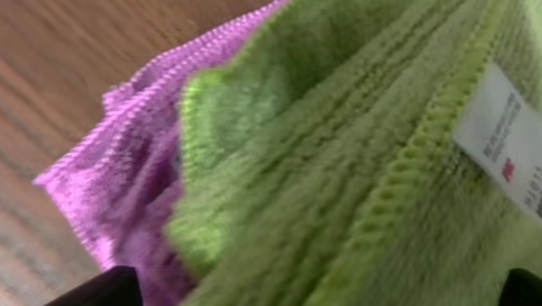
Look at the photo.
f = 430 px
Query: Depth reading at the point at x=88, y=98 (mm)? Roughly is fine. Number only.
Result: 177
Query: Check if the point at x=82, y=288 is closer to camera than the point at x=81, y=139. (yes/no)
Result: yes
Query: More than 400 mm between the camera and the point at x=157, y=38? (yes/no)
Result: no
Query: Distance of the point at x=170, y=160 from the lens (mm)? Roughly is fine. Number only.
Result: 165
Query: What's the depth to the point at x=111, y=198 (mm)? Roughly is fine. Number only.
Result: 163
